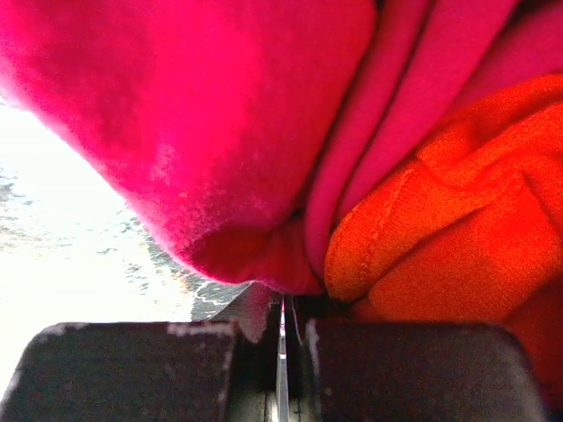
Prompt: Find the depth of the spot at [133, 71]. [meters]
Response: about 0.055 m

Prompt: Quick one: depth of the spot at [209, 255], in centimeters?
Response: about 7.9 cm

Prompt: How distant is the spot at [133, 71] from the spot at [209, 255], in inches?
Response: about 1.6 in

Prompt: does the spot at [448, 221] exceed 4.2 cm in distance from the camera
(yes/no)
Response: yes

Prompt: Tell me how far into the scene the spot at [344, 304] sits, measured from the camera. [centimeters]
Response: about 8.9 cm

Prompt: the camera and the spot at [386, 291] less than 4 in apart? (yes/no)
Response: yes

